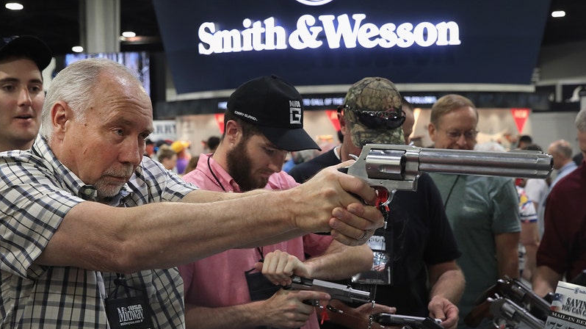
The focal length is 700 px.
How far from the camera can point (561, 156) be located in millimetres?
7078

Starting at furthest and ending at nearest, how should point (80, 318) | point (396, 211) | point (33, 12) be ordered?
point (33, 12)
point (396, 211)
point (80, 318)

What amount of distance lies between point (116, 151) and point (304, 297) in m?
0.75

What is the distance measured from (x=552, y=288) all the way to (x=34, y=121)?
215 centimetres

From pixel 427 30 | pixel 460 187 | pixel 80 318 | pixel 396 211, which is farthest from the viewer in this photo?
pixel 427 30

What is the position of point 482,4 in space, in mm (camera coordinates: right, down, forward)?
(3339, -2821, 12424)

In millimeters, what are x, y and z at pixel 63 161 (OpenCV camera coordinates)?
(-495, -6, 1503)

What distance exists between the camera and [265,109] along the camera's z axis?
219 centimetres

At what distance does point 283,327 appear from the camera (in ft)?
6.55

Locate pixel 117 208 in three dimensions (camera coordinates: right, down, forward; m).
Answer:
(-0.34, 0.09, 1.37)

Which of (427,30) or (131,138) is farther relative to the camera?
(427,30)

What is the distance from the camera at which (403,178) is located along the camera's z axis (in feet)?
4.02

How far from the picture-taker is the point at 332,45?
12.6 m

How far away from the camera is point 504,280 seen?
2445mm

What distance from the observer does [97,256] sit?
1.34 metres

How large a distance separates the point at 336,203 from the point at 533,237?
393 cm

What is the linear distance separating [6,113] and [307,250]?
1.11 metres

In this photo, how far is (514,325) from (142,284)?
4.15ft

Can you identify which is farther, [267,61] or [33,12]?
[33,12]

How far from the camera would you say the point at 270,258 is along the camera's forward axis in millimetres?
1946

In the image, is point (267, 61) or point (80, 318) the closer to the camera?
point (80, 318)

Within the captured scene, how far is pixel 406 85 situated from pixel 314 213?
11.7 metres

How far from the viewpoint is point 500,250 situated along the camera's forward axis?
3211 mm
